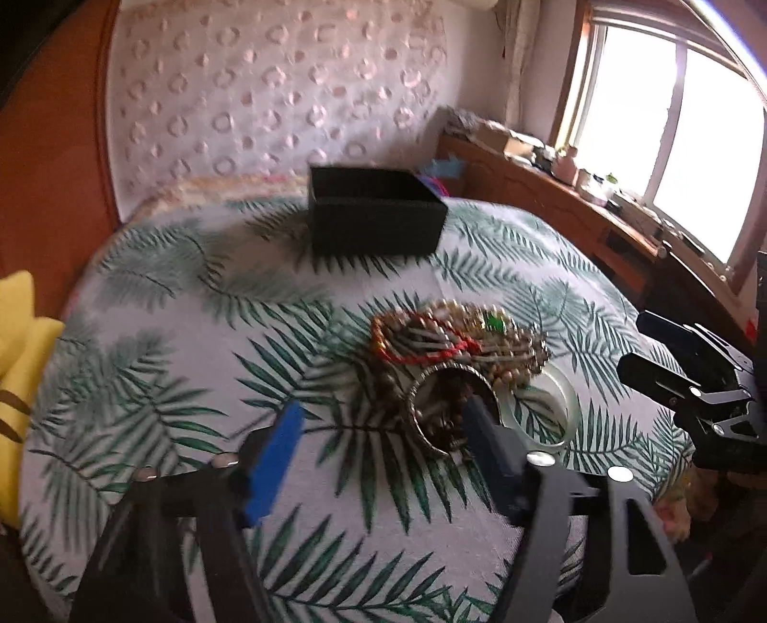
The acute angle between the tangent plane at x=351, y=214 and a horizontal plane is 90°.
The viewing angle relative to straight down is 48°.
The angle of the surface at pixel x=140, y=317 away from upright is 90°.
